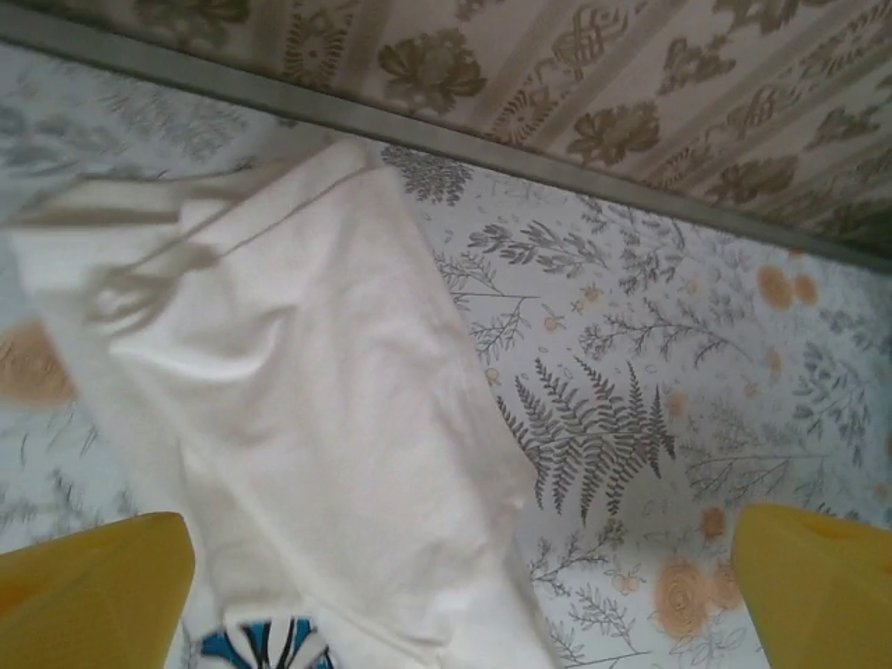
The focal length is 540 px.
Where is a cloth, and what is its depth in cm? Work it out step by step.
Position in the image: (273, 337)
Edges: (176, 493), (473, 352)
Size in pixels = sqrt((473 - 176)^2 + (493 - 352)^2) = 329 px
Actual size: about 16.2 cm
Distance from the camera = focal length * actual size / size in pixels = 540 * 16.2 / 329 = 26.6 cm
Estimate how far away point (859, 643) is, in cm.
6.7
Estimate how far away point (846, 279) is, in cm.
49.7
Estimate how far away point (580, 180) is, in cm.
40.6
